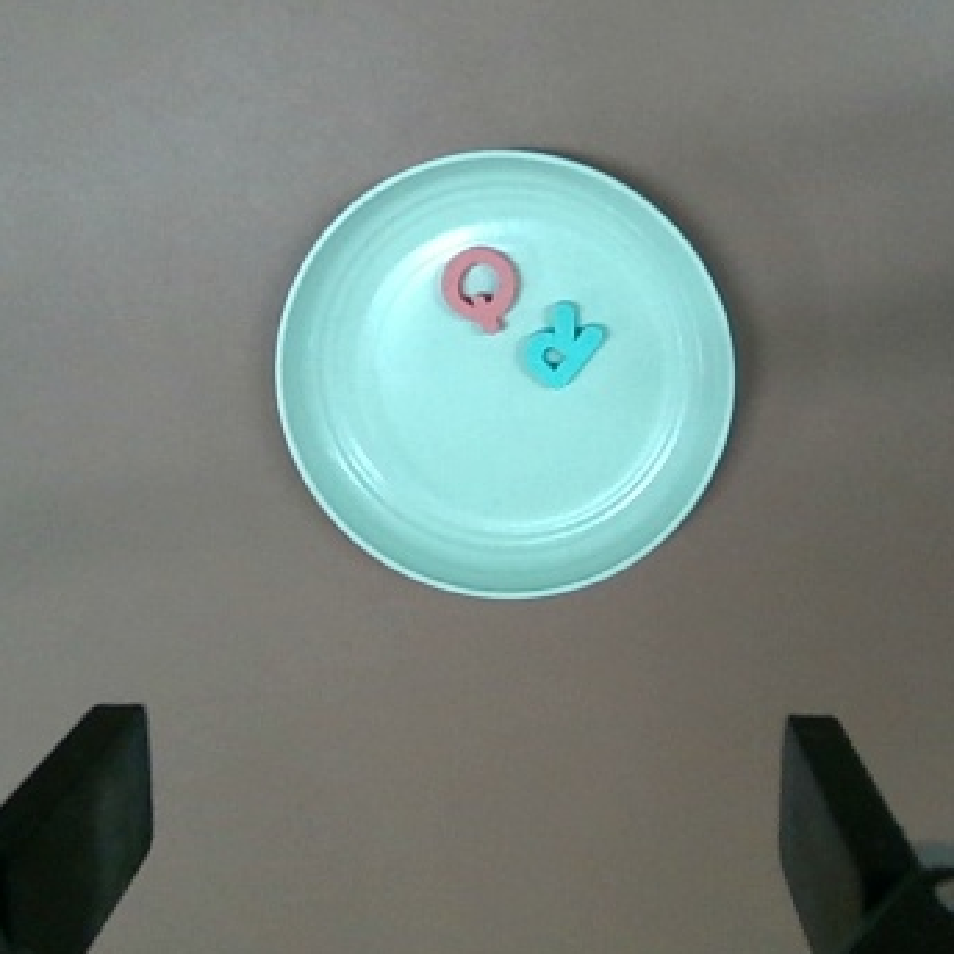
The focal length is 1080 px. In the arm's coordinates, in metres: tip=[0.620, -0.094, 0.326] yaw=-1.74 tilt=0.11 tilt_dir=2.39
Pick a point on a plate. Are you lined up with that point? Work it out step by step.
Plate: at (506, 364)
Where the gripper would land: (554, 374)
Error right in the image ≈ -0.022 m
Error up in the image ≈ 0.003 m
Image right, in the arm's axes = (cos(yaw), sin(yaw)) = (cos(-1.74), sin(-1.74)) = (-0.168, -0.986)
Image up, in the arm's axes = (-sin(yaw), cos(yaw)) = (0.986, -0.168)
Move = error right · image right + error up · image up = -0.022 · (-0.168, -0.986) + 0.003 · (0.986, -0.168) = (0.007, 0.021) m
New position = tip + move = (0.620, -0.094) + (0.007, 0.021) = (0.627, -0.073) m
Length of the move = √(0.007² + 0.021²) = 0.022 m
Lined up (within 0.02 m)? 0.022 ≥ 0.02, so no
